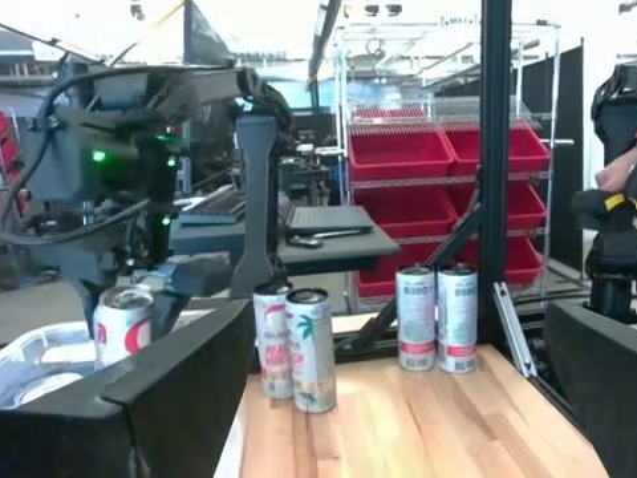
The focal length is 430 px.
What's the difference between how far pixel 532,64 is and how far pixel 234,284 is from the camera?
approximately 209.6 cm

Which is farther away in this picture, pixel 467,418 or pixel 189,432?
pixel 467,418

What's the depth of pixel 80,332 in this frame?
approximately 52.9 cm

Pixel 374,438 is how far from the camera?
approximately 49.7 cm

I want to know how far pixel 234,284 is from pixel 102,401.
approximately 57.7 cm

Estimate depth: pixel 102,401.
approximately 6.2 cm

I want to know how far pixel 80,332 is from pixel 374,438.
approximately 36.7 cm

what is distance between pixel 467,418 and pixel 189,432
approximately 51.8 cm

